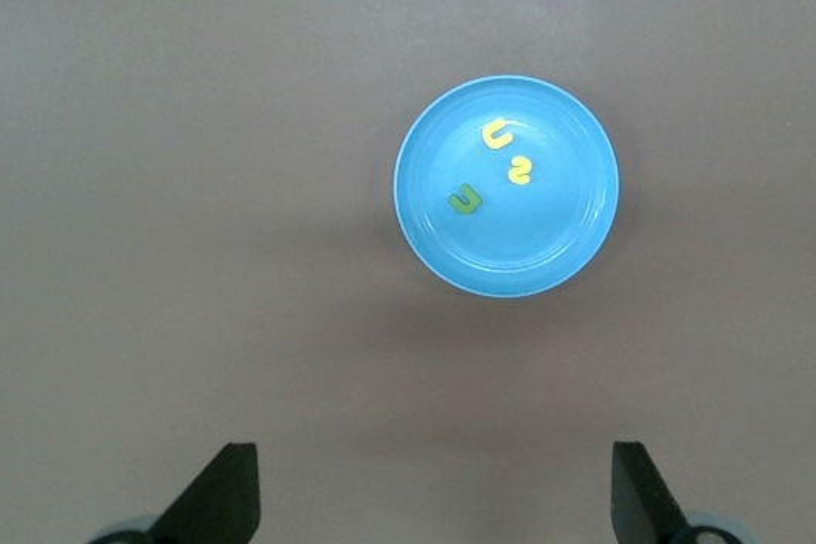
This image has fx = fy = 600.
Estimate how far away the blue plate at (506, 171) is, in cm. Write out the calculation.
True size: about 19.6 cm
Edge pixels: (394, 186), (618, 186)
Apparent size = 618 - 394 = 224 px
Depth = focal length * true size / apparent size = 600 * 19.6 / 224 = 52.5 cm
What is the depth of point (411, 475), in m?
0.614
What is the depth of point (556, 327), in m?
0.579
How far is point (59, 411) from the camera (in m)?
0.599
